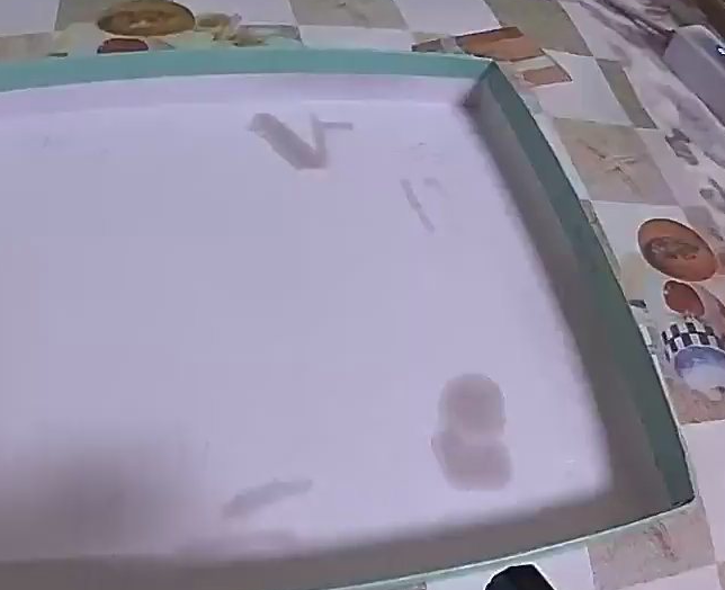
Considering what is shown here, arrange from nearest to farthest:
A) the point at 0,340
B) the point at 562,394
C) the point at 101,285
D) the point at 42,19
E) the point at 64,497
the point at 64,497 < the point at 0,340 < the point at 101,285 < the point at 562,394 < the point at 42,19

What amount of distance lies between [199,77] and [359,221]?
0.332 feet

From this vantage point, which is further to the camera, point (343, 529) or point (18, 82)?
point (18, 82)

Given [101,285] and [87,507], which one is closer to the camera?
[87,507]

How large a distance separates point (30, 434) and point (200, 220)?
11.1 cm

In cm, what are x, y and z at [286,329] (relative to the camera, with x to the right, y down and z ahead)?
(-2.8, 1.3, 25.4)

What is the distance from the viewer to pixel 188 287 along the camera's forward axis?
0.254m

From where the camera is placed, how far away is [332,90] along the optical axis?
1.085ft

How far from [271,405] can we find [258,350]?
22mm

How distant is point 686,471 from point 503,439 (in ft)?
0.237

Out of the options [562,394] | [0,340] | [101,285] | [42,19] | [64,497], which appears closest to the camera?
[64,497]

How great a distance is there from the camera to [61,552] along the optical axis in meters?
0.189

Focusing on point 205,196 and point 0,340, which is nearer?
point 0,340

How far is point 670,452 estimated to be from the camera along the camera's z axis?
239 millimetres

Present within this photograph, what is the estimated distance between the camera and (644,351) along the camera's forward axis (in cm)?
25.7

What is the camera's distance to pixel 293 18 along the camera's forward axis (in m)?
0.374

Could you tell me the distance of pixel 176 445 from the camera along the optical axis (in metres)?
0.218

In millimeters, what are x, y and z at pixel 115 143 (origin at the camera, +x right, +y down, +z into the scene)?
(-107, -69, 288)

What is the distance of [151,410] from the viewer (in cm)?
22.3

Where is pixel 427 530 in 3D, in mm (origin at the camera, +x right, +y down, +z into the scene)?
(24, 78, 225)

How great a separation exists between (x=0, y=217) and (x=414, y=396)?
179 mm

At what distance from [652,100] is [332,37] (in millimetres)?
217

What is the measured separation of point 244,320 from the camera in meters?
0.252
